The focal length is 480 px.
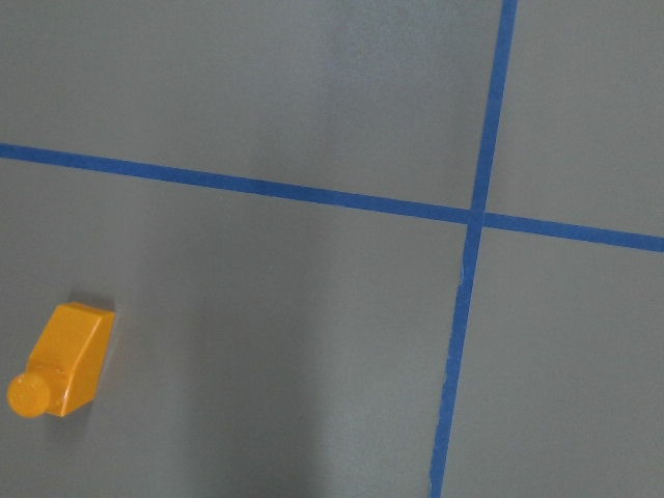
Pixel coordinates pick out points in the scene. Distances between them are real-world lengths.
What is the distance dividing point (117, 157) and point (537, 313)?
308 millimetres

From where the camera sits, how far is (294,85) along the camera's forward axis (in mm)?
329

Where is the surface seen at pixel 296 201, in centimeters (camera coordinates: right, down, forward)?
(-2.6, -3.1, 33.0)

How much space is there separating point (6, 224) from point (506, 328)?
0.355 meters

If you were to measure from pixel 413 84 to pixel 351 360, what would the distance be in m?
0.193

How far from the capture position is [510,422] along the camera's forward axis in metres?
0.327

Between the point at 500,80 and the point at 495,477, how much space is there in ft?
0.887

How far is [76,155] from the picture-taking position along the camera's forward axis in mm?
335

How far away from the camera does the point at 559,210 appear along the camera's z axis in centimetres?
32.4

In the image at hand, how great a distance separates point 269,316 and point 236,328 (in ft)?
0.080

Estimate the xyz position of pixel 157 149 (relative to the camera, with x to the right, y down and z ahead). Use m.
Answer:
(-0.122, -0.068, 0.333)

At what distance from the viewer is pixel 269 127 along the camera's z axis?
33.0 centimetres

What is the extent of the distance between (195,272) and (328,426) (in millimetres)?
141

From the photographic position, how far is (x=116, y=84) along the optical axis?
0.333m

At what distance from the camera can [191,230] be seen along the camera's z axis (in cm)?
33.3

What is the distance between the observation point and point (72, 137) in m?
0.335

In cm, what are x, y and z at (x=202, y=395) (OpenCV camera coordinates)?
(-9.1, 10.3, 33.4)

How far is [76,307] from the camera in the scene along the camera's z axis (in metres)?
0.321
